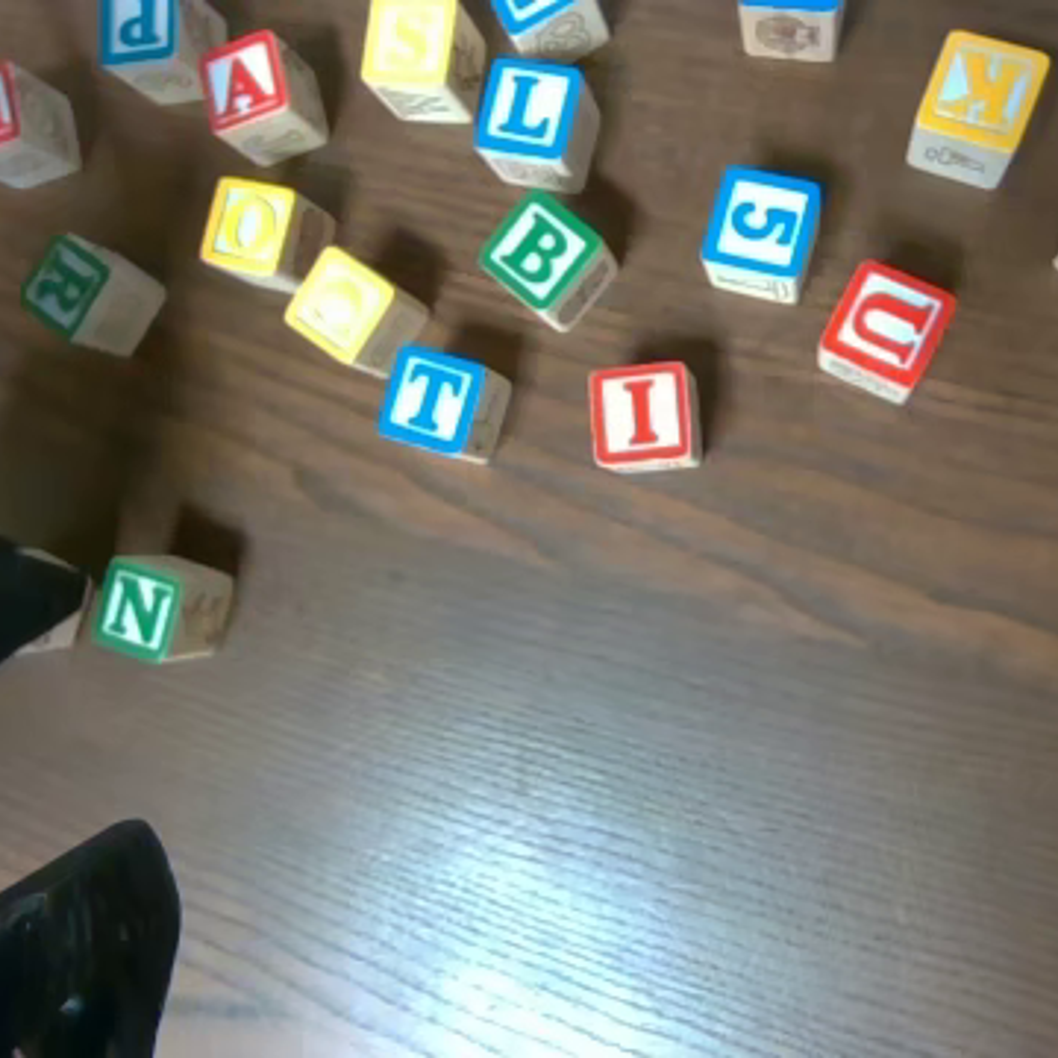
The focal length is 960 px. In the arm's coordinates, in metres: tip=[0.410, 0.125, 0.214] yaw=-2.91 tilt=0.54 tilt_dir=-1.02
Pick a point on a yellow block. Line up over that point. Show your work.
Yellow block: pixel (988, 74)
Spot straight below the gripper: (748, 687)
Gap right in the picture ≈ 0.072 m
Gap up in the picture ≈ 0.179 m
Picture right, in the arm's axes = (cos(yaw), sin(yaw)) = (cos(-2.91), sin(-2.91)) = (-0.973, -0.230)
Picture up, in the arm's axes = (-sin(yaw), cos(yaw)) = (0.230, -0.973)
Move = gap right · picture right + gap up · picture up = 0.072 · (-0.973, -0.230) + 0.179 · (0.230, -0.973) = (-0.029, -0.191) m
Goal = tip + move = (0.410, 0.125) + (-0.029, -0.191) = (0.381, -0.066) m
Length of the move = √((-0.029)² + (-0.191)²) = 0.193 m
Lined up before moving (within 0.02 m)? 0.193 ≥ 0.02, so no
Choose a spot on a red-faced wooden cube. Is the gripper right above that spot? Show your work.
Red-faced wooden cube: pixel (7, 113)
Spot straight below the gripper: (748, 687)
Gap right in the picture ≈ -0.259 m
Gap up in the picture ≈ 0.199 m
Picture right, in the arm's axes = (cos(yaw), sin(yaw)) = (cos(-2.91), sin(-2.91)) = (-0.973, -0.230)
Picture up, in the arm's axes = (-sin(yaw), cos(yaw)) = (0.230, -0.973)
Move = gap right · picture right + gap up · picture up = -0.259 · (-0.973, -0.230) + 0.199 · (0.230, -0.973) = (0.298, -0.134) m
Goal = tip + move = (0.410, 0.125) + (0.298, -0.134) = (0.708, -0.009) m
Length of the move = √(0.298² + (-0.134)²) = 0.327 m
Lined up (within 0.02 m)? 0.327 ≥ 0.02, so no
